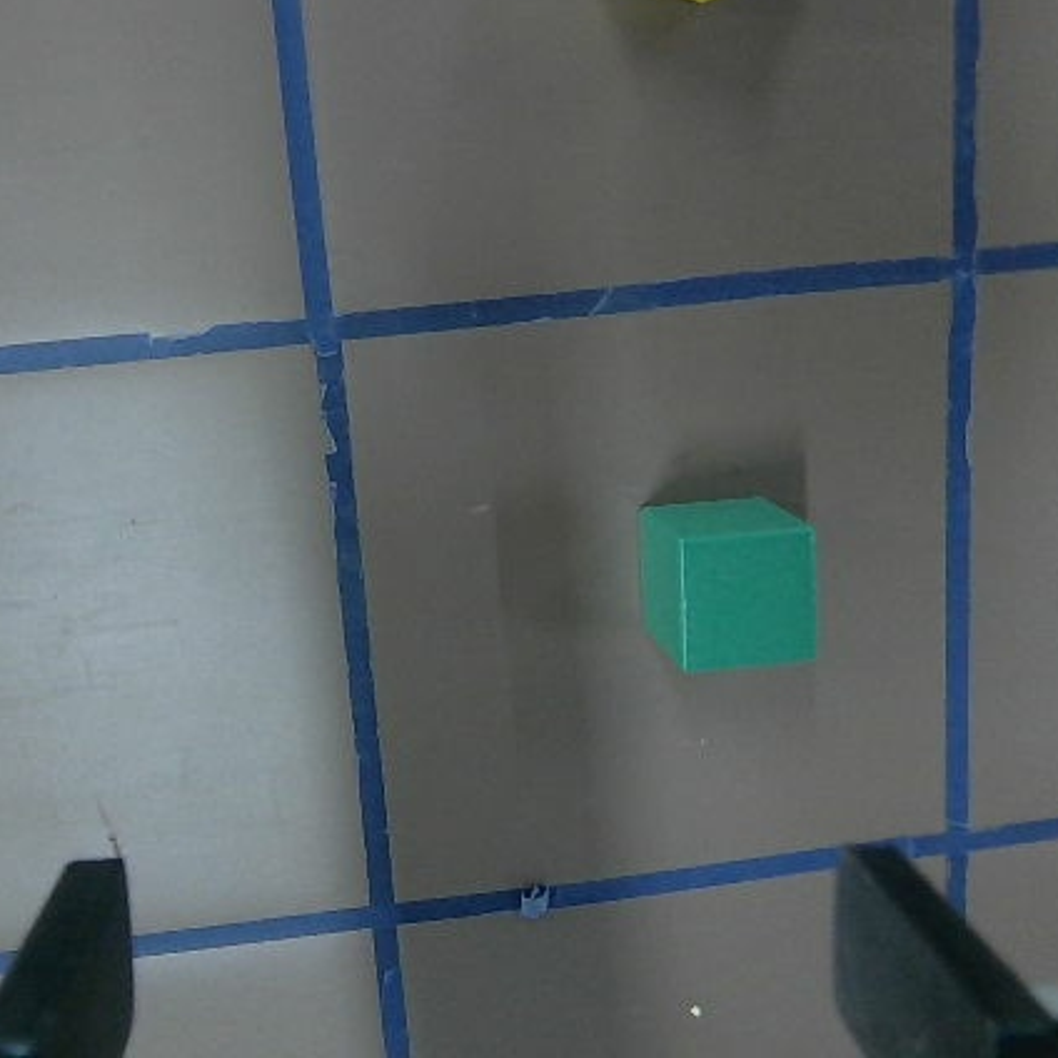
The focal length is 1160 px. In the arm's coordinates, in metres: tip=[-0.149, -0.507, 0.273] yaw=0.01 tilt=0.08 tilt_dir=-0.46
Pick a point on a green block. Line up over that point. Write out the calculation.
Green block: pixel (727, 585)
Spot straight below the gripper: (367, 506)
Gap right in the picture ≈ 0.122 m
Gap up in the picture ≈ -0.022 m
Picture right, in the arm's axes = (cos(yaw), sin(yaw)) = (cos(0.01), sin(0.01)) = (1.000, 0.010)
Picture up, in the arm's axes = (-sin(yaw), cos(yaw)) = (-0.010, 1.000)
Move = gap right · picture right + gap up · picture up = 0.122 · (1.000, 0.010) + (-0.022) · (-0.010, 1.000) = (0.122, -0.021) m
Target = tip + move = (-0.149, -0.507) + (0.122, -0.021) = (-0.027, -0.528) m
Length of the move = √(0.122² + (-0.021)²) = 0.124 m
Lined up already (within 0.02 m)? 0.124 ≥ 0.02, so no
